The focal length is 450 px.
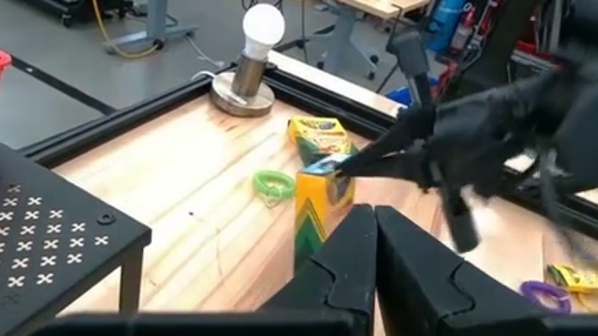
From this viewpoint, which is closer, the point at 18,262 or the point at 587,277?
the point at 18,262

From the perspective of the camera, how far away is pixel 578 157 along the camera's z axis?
0.831 ft

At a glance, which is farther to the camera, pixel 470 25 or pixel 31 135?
pixel 470 25

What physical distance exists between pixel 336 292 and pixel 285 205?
45.4 cm

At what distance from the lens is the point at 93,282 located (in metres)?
0.232

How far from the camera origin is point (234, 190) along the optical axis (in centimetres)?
51.9

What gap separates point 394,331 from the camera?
8.5cm

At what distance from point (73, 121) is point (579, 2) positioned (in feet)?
6.789

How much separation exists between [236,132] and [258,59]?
11.0cm

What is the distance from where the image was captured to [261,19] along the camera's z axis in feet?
1.989

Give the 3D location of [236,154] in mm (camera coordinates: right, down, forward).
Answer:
(-79, -17, 578)

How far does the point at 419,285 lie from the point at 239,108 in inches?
23.68

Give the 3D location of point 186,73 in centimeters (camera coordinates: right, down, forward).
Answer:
(-64.3, -54.7, 261.5)

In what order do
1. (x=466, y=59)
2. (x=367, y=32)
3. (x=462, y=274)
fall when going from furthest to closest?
(x=367, y=32)
(x=466, y=59)
(x=462, y=274)

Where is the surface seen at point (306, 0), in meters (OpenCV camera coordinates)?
(0.068, -1.406, 3.697)

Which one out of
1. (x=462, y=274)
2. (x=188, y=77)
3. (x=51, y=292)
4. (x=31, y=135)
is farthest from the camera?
(x=188, y=77)

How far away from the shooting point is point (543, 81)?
0.310 m

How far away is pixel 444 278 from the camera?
0.221 ft

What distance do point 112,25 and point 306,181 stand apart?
9.664 feet

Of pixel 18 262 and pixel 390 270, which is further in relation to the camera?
pixel 18 262

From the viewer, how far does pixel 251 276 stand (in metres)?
0.424

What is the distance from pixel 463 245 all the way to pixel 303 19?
3.431 metres

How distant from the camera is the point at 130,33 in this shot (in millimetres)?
2838
